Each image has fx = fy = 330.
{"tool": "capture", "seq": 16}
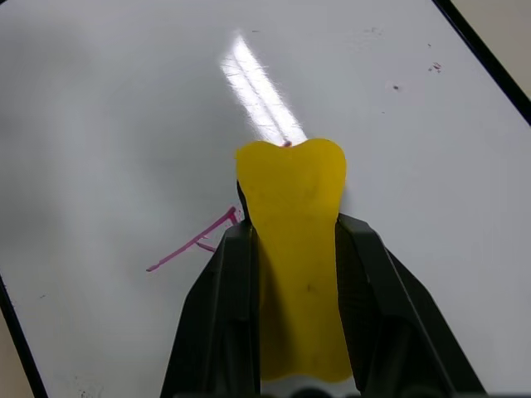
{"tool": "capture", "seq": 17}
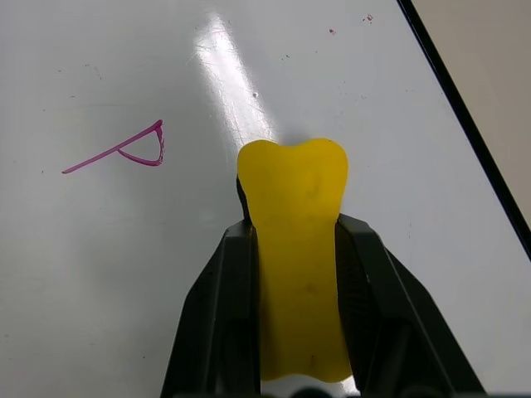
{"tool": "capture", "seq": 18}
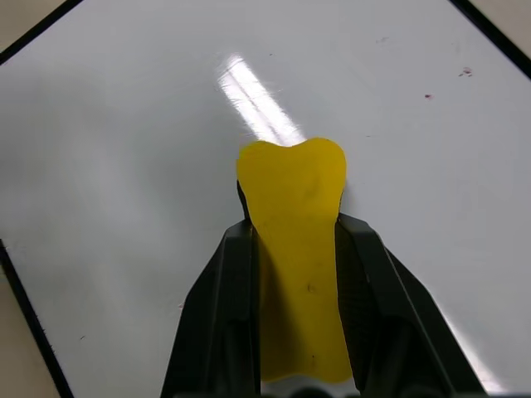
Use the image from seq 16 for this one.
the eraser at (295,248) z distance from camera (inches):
4
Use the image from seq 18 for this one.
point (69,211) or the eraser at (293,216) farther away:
point (69,211)
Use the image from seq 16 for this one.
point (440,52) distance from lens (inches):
5
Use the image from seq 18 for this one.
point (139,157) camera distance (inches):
5
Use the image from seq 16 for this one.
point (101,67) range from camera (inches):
5
